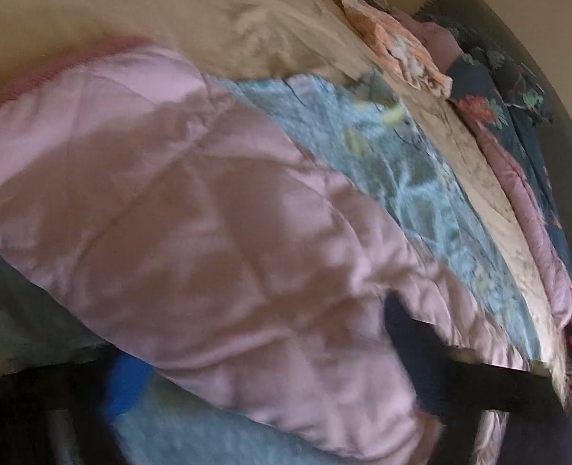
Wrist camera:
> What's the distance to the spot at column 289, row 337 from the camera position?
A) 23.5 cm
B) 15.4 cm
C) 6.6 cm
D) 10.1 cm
D) 10.1 cm
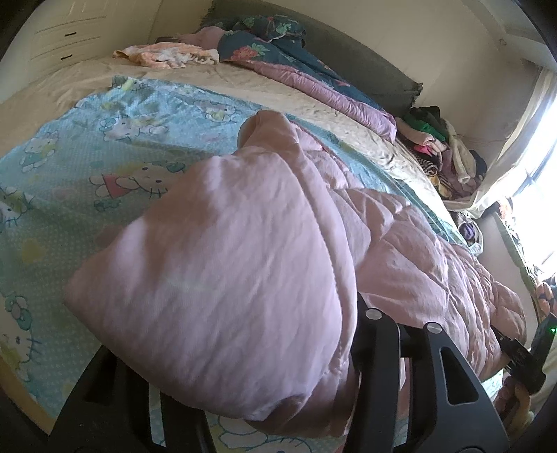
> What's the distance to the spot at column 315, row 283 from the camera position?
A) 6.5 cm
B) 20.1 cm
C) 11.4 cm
A) 6.5 cm
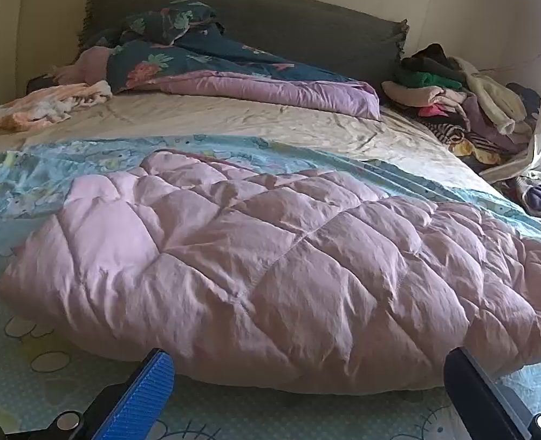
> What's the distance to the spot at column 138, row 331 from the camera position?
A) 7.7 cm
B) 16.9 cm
B) 16.9 cm
